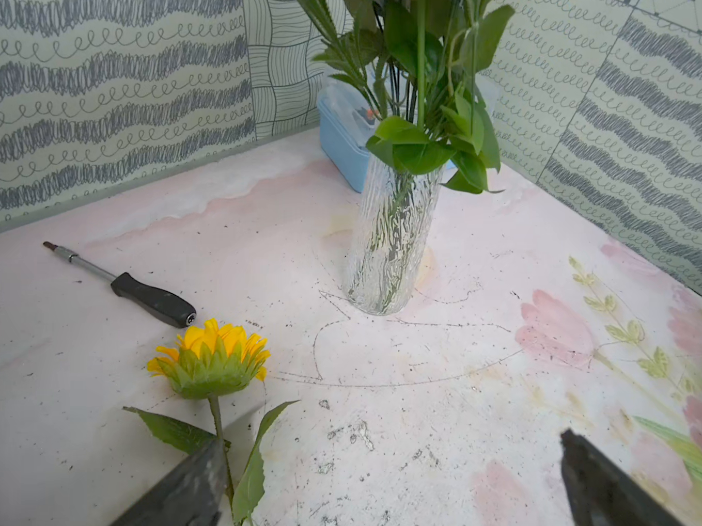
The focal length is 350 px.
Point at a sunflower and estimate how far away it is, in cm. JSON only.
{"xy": [216, 361], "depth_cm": 28.0}
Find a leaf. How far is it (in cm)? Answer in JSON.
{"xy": [247, 496], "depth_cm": 25.9}
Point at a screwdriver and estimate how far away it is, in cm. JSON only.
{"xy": [165, 304], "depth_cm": 33.8}
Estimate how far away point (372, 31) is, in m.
0.252
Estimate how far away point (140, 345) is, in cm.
33.0
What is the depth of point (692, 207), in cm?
55.1
